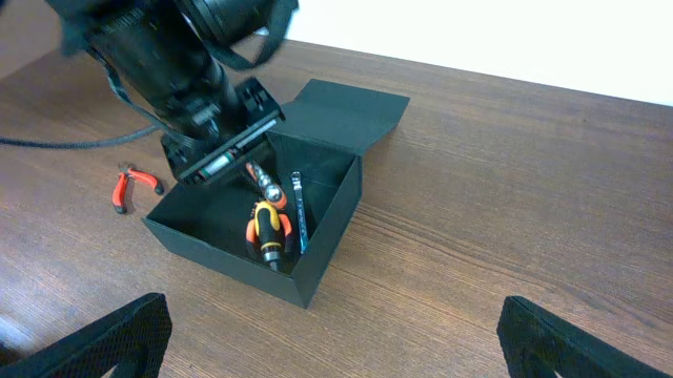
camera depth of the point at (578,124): 21.8 inches.
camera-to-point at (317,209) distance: 18.8 inches.
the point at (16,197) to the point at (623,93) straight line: 40.3 inches.
